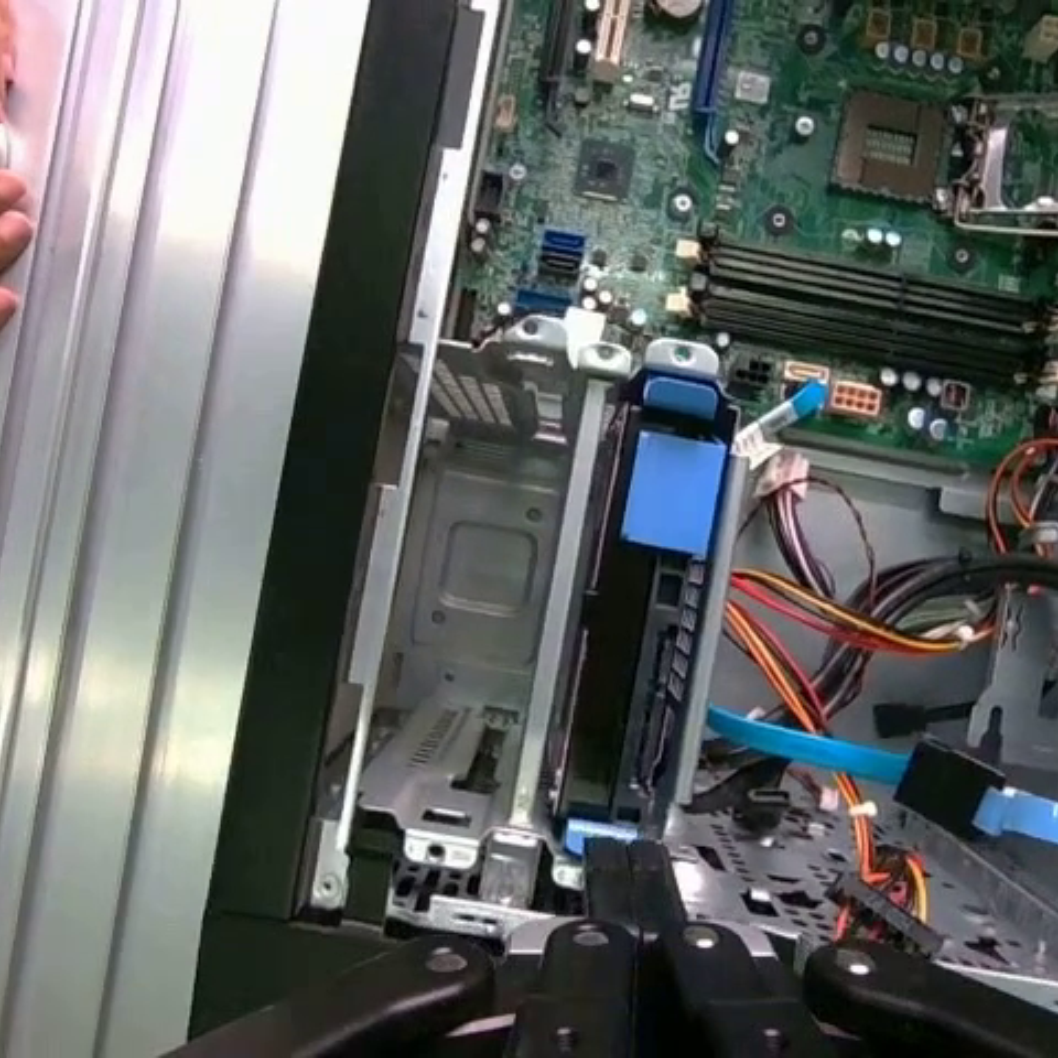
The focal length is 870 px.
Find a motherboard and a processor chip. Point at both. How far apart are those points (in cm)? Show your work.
Motherboard: at (732, 175), depth ~ 34.3 cm
Processor chip: at (893, 137), depth ~ 34.5 cm
Gap across the image ~ 6.7 cm
Depth gap = 34.5 - 34.3 = 0.2 cm
Distance = sqrt(gap across the image**2 + depth gap**2) = sqrt(6.7**2 + 0.2**2) = 6.7 cm
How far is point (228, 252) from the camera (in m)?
0.361
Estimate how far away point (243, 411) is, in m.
0.361
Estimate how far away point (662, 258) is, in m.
0.344
